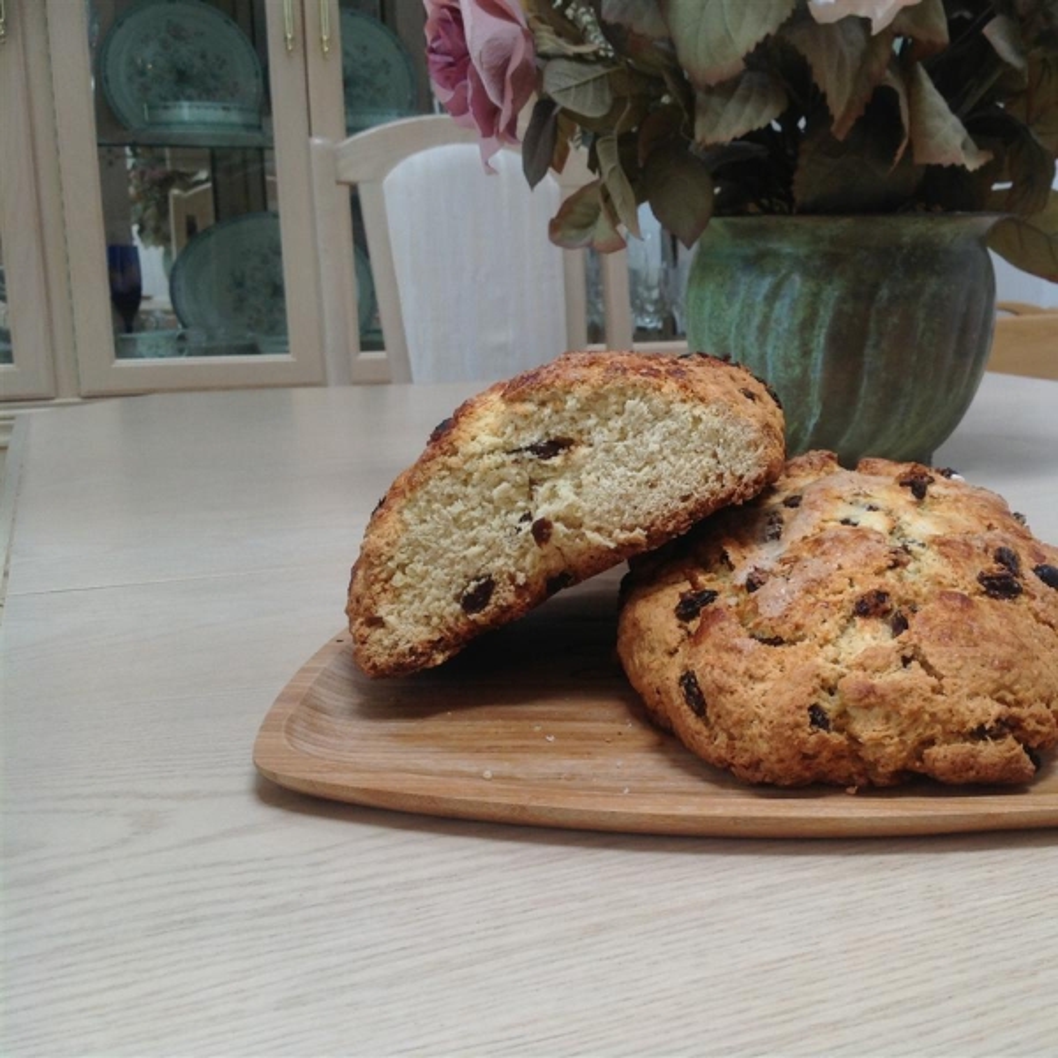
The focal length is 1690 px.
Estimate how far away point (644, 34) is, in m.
0.989
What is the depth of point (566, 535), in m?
0.805
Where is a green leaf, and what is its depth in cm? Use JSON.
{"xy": [843, 64], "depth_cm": 96.4}
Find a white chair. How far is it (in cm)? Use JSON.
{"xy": [454, 258], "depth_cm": 206.7}
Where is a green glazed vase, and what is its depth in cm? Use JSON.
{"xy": [852, 323], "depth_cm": 109.4}
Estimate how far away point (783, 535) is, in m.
0.798
